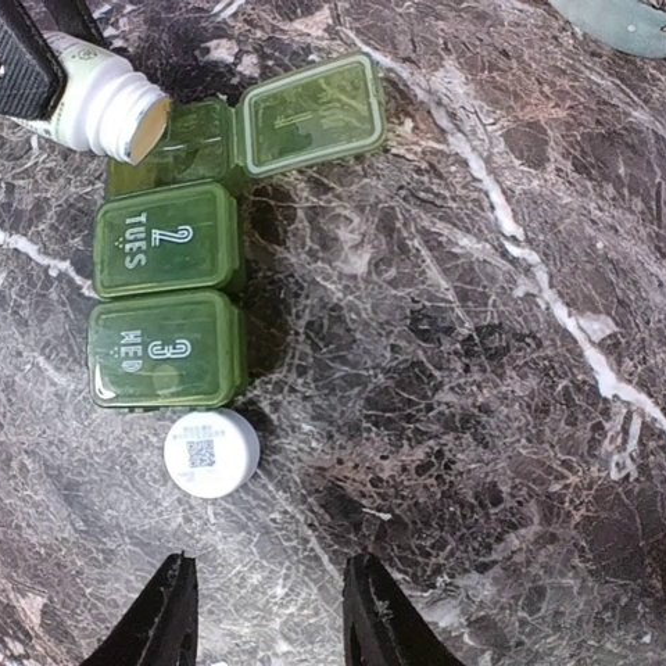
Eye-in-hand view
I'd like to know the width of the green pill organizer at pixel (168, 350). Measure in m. Approx. 0.028 metres.
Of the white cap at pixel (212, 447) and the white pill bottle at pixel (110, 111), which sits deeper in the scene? The white cap.
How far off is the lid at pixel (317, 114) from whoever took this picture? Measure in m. Approx. 0.113 metres.
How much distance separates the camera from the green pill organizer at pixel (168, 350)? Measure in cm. Approx. 11.7 centimetres.
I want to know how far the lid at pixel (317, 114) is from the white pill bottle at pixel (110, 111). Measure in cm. Approx. 5.3 centimetres.
